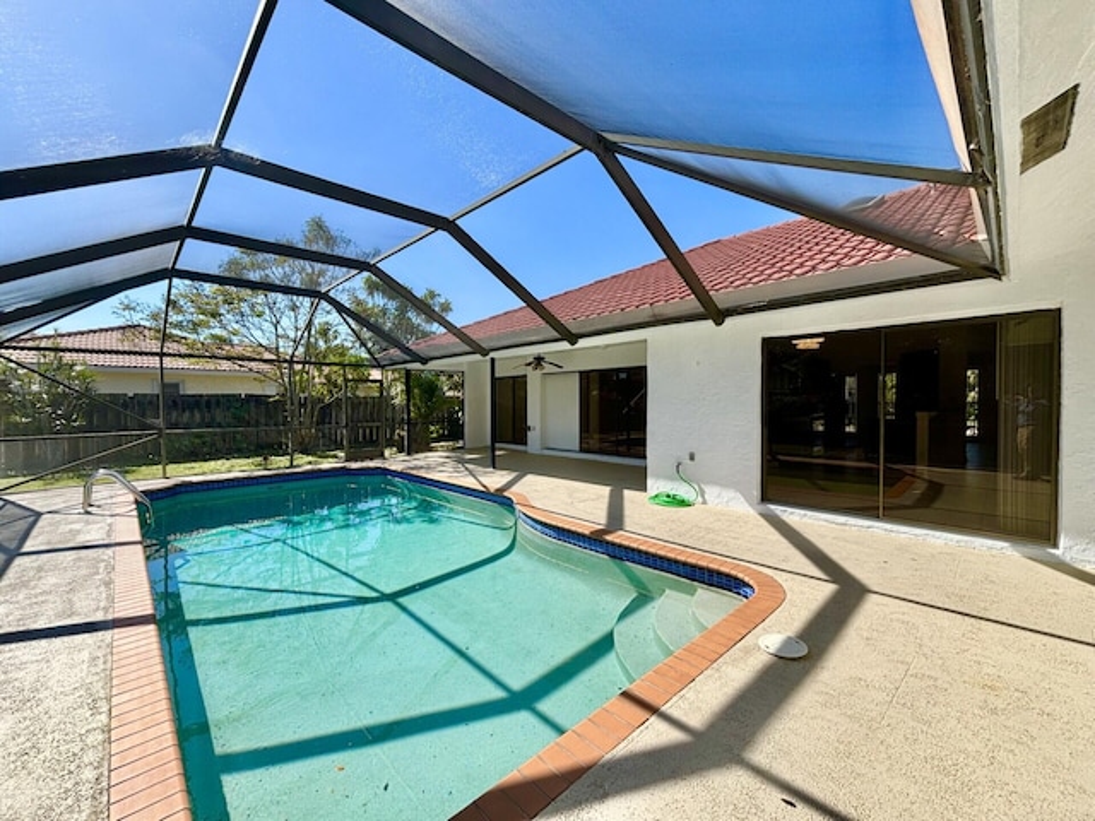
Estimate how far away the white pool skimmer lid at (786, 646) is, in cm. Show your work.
Edge pixels: (757, 642), (809, 649)
Real size: about 34.3 cm
Size in the image = sqrt((809 - 757)^2 + (649 - 642)^2) = 52 px
Focal length: about 480 px
Depth = focal length * real size / size in the image = 480 * 34.3 / 52 = 316.6 cm
